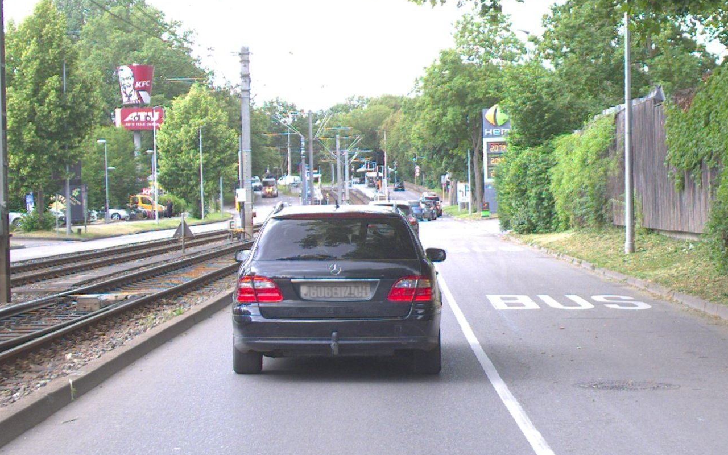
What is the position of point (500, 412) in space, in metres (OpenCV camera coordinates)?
(1.00, 1.35, 14.28)

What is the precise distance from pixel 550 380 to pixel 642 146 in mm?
34286

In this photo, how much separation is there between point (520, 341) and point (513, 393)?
5.90 m

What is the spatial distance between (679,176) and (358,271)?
1134 inches

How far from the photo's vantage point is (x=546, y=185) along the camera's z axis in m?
70.2

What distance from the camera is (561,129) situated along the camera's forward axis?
236ft

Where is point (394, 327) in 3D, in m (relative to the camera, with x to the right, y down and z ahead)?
(0.24, 0.78, 15.34)

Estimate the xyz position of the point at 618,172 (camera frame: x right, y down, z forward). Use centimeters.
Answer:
(696, -151, 5318)

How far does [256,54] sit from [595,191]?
73.0ft

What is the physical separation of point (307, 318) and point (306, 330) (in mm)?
98

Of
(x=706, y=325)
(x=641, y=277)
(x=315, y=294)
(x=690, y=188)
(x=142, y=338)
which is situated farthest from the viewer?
(x=690, y=188)

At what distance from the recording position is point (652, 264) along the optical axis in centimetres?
3806

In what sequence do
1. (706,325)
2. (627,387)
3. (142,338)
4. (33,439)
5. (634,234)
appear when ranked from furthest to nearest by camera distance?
1. (634,234)
2. (706,325)
3. (142,338)
4. (627,387)
5. (33,439)

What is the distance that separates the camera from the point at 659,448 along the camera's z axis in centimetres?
1209

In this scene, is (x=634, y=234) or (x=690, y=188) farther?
(x=634, y=234)

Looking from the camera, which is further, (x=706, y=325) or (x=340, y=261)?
(x=706, y=325)

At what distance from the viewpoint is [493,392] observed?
1559 centimetres

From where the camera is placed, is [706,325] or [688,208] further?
[688,208]

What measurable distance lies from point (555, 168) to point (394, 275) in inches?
2143

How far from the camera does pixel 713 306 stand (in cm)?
2673

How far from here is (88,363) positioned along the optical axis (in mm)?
17462

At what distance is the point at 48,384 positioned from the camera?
16.0 metres

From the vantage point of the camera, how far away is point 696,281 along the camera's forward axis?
3081 centimetres
